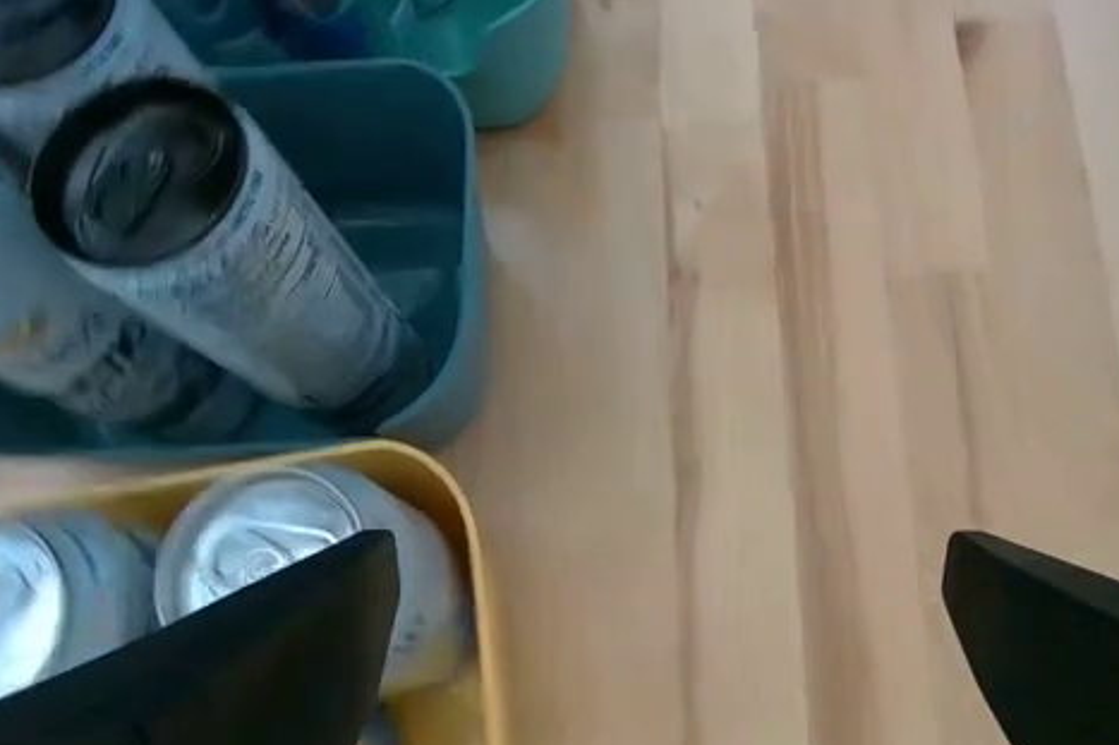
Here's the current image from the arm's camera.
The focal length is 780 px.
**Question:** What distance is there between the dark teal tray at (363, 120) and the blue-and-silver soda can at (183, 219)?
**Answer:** Approximately 142 mm

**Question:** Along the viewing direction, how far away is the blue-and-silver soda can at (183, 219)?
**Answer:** Approximately 185 mm

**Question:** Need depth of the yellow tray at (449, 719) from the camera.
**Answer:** Approximately 295 mm

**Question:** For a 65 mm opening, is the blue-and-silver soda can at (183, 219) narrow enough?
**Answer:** Yes

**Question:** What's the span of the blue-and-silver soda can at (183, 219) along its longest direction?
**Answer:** Approximately 135 mm

